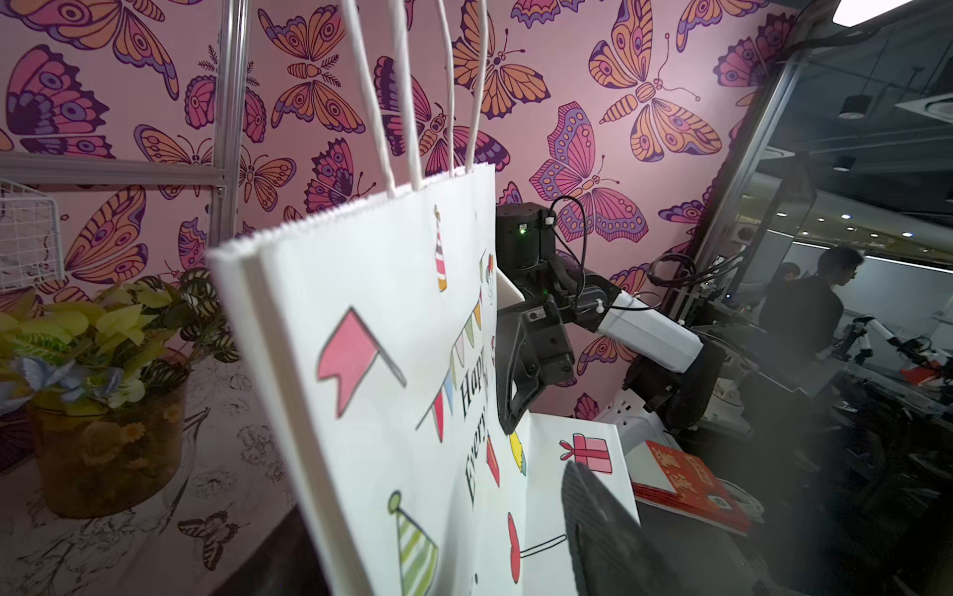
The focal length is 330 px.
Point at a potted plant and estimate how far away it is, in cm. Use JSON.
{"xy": [94, 371], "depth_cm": 39.9}
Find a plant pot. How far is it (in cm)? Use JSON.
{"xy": [107, 460], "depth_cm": 43.3}
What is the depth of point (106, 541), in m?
0.43
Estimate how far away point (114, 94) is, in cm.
51.2
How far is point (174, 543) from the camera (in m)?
0.45
